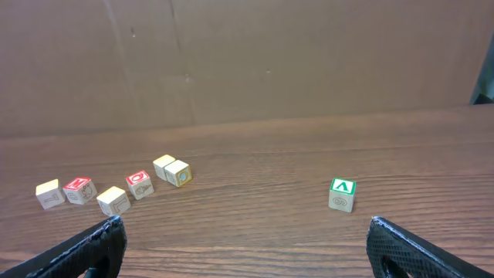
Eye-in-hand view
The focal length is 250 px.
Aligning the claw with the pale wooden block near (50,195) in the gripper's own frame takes 31.0cm to the left and 17.6cm down.
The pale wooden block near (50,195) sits 43.3cm from the gripper's fingertips.
